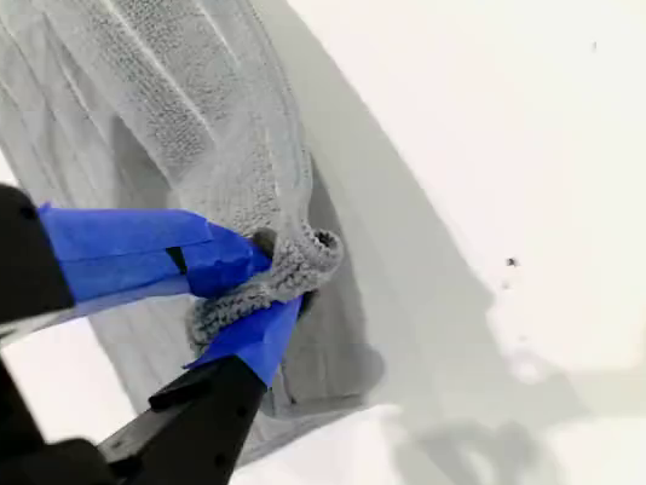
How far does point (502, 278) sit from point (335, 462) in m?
0.125

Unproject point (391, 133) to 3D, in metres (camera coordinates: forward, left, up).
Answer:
(0.213, -0.027, 0.043)

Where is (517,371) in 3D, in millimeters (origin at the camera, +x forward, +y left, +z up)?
(207, -73, -49)

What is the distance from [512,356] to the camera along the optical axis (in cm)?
20.6

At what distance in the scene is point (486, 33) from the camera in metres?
0.187

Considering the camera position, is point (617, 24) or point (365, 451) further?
point (365, 451)

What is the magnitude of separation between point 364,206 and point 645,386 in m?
0.119

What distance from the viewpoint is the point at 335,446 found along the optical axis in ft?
0.856

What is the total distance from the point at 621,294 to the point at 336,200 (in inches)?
4.42

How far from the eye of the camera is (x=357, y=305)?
23.8 centimetres

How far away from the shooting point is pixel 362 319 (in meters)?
0.238

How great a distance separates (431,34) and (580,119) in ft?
0.199

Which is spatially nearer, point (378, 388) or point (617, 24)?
point (617, 24)

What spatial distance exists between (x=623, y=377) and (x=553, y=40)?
0.382 feet

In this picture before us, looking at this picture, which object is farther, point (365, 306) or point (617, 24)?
point (365, 306)

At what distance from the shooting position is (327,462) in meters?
0.266

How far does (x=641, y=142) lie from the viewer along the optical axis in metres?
0.170

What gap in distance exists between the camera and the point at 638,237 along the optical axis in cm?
17.6

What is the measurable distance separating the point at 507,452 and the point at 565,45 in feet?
0.499

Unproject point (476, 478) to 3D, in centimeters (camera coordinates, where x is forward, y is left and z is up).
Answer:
(22.5, -6.2, -9.6)

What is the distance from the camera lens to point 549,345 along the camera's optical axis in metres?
0.198
